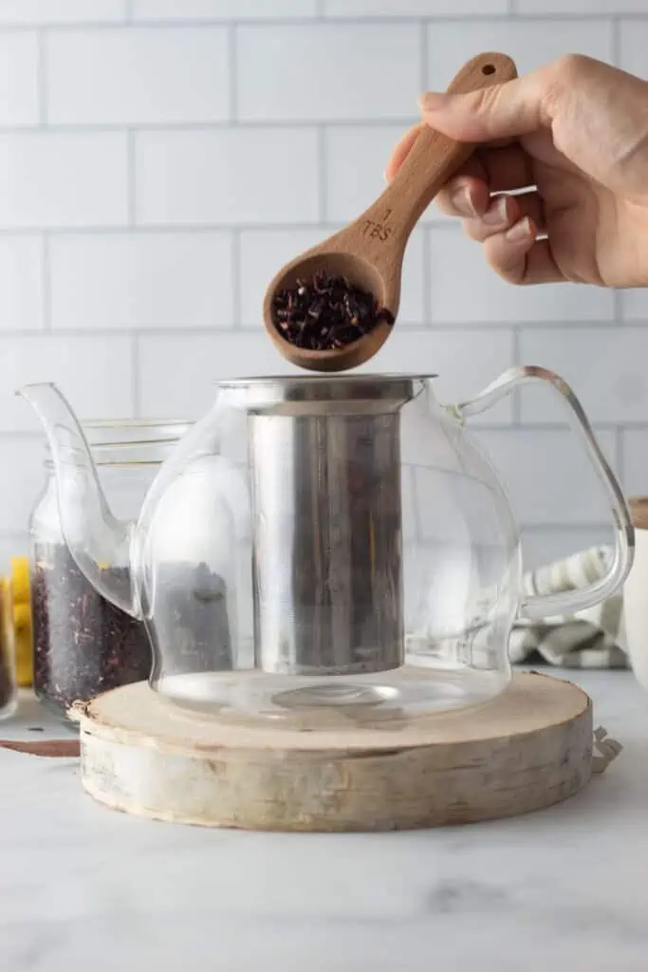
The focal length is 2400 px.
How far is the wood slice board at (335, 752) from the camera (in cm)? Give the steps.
Edge pixels: (81, 762), (592, 749)
Physical size ≈ 27.0 cm
Size in the image = √((592 − 81)² + (762 − 749)²) = 511 px
Depth = focal length × physical size ÷ size in the image = 2400 × 27.0 ÷ 511 = 126.8 cm
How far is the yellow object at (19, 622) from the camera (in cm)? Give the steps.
Edge pixels: (19, 557), (24, 688)
Physical size ≈ 8.8 cm
Size in the image = √((24 − 19)² + (688 − 557)²) = 131 px
Depth = focal length × physical size ÷ size in the image = 2400 × 8.8 ÷ 131 = 161.2 cm
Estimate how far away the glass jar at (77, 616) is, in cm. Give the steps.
Edge pixels: (109, 420), (64, 714)
Physical size ≈ 18.3 cm
Size in the image = √((109 − 64)² + (714 − 420)²) = 297 px
Depth = focal length × physical size ÷ size in the image = 2400 × 18.3 ÷ 297 = 147.9 cm
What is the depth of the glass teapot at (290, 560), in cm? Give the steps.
Edge pixels: (69, 553), (633, 533)
Physical size ≈ 32.4 cm
Size in the image = √((633 − 69)² + (553 − 533)²) = 564 px
Depth = focal length × physical size ÷ size in the image = 2400 × 32.4 ÷ 564 = 137.9 cm
